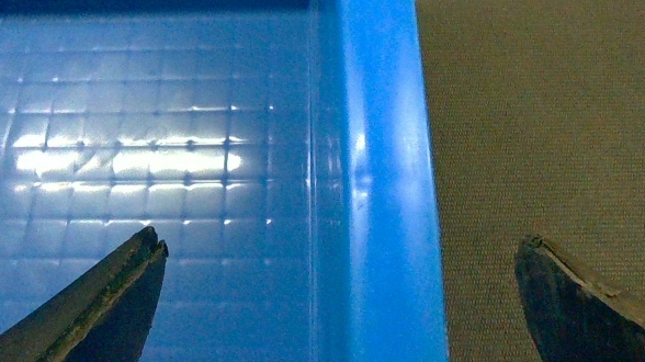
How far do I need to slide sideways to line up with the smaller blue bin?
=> left 0.086 m
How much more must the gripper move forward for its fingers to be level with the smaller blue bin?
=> 0.182 m
